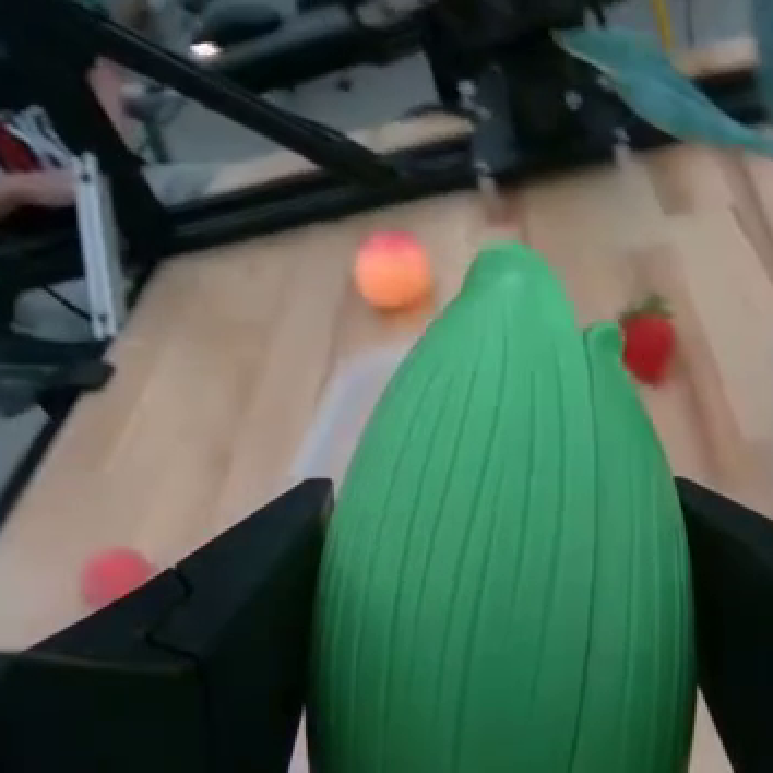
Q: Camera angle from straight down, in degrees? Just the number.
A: 51
